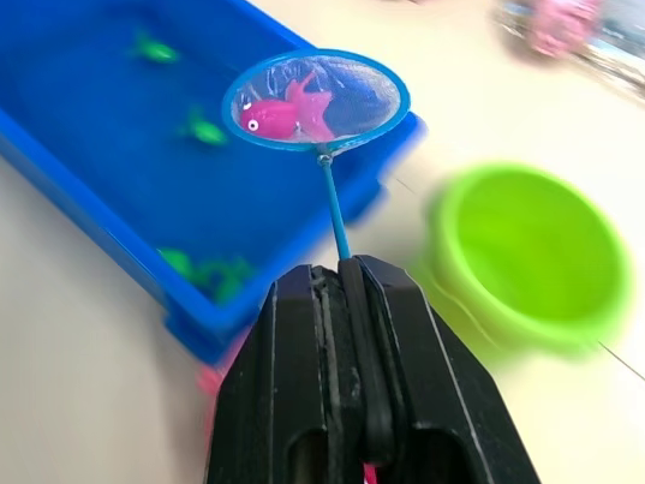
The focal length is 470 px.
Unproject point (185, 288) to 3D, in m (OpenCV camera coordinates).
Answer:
(-0.068, 0.023, 0.233)

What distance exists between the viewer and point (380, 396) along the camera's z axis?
2.42 inches

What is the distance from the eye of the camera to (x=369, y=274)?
7.9cm

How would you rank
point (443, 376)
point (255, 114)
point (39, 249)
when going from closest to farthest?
point (443, 376)
point (255, 114)
point (39, 249)

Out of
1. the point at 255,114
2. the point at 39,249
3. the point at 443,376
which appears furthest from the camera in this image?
the point at 39,249

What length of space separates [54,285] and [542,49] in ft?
1.663

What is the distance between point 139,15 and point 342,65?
272 mm

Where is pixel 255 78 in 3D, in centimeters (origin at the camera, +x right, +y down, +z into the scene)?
(-3.1, -7.4, 21.0)

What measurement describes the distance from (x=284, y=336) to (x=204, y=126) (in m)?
0.300

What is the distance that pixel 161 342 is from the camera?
0.275m

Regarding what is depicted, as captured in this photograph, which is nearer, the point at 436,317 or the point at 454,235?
the point at 436,317

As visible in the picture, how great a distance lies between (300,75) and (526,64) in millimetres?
391

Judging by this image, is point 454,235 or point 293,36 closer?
point 454,235

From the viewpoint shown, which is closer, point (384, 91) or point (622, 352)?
point (384, 91)

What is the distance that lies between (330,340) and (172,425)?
0.224m

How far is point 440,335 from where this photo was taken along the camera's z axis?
66mm

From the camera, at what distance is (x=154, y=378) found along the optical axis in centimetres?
26.5

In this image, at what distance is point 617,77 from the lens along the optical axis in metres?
0.523

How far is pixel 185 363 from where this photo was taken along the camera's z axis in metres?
0.272

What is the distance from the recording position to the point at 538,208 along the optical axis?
0.287 metres

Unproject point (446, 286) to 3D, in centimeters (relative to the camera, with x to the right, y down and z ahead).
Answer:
(6.2, 2.2, 24.1)

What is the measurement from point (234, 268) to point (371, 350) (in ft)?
0.777

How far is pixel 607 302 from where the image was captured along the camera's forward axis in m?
0.249
